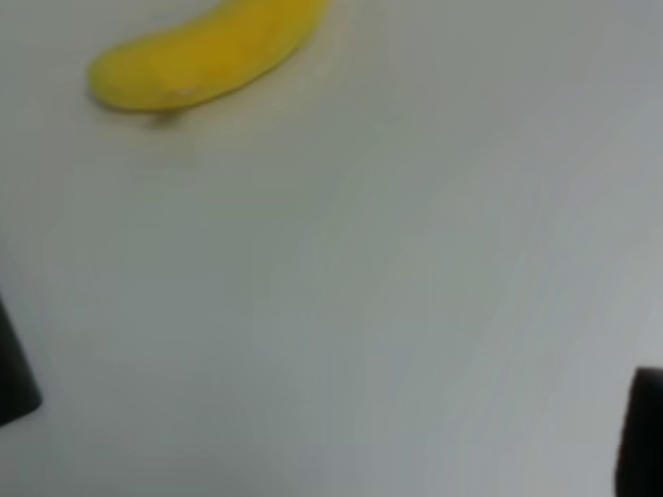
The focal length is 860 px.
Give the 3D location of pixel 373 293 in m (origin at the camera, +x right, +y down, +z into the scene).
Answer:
(0.021, 0.022, 0.420)

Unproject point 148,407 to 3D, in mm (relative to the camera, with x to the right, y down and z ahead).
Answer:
(-83, 73, 391)

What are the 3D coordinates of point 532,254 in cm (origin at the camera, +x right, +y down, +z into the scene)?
(9.9, 0.3, 42.9)

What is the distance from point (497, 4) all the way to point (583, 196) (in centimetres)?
14.8

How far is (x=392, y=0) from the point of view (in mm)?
534

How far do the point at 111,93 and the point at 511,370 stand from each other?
0.261 meters

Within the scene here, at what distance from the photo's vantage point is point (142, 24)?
528 mm

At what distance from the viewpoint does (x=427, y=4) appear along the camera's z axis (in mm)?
531

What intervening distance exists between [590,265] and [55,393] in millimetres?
261

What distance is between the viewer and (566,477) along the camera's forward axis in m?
0.368

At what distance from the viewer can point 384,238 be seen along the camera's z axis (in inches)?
17.21

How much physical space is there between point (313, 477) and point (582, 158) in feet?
0.724

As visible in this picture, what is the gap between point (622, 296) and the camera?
0.414m

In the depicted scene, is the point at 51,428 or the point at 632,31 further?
the point at 632,31

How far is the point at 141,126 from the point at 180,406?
0.172 m

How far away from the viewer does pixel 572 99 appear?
48.3cm

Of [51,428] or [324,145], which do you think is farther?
[324,145]

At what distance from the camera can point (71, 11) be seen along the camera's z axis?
0.536 m

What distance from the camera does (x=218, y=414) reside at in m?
0.388

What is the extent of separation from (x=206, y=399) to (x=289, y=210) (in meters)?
0.111

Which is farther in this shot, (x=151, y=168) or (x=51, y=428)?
(x=151, y=168)
